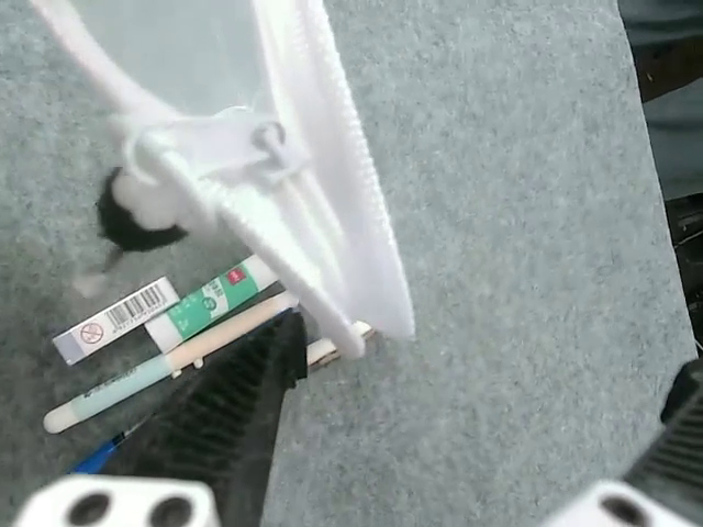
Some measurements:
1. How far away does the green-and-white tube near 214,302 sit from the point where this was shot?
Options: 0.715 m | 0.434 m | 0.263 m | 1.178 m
0.263 m
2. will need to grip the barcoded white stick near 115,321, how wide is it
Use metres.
0.015 m
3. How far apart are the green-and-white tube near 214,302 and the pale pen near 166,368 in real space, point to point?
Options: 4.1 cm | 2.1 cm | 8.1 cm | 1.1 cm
4.1 cm
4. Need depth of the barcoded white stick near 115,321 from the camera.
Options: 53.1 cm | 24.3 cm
24.3 cm
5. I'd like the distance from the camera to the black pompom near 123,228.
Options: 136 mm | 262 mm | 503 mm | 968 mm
262 mm
